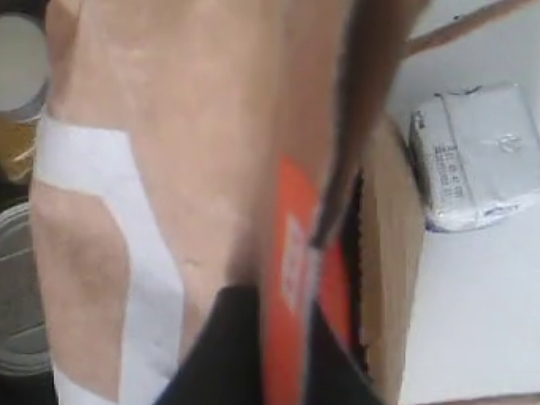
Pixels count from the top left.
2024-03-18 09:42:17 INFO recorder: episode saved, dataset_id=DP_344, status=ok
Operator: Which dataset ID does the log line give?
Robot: DP_344
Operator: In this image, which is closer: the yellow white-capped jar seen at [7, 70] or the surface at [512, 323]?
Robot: the yellow white-capped jar seen at [7, 70]
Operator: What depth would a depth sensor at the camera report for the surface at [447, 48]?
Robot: That's 39.7 centimeters.
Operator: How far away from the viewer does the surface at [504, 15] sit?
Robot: Estimated at 39.0 centimeters.
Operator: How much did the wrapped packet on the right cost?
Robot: I can't tell what the packet cost from the photo.
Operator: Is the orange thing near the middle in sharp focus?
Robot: No, the orange thing looks blurry.
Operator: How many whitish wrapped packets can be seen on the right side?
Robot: There is one whitish wrapped packet on the right side.
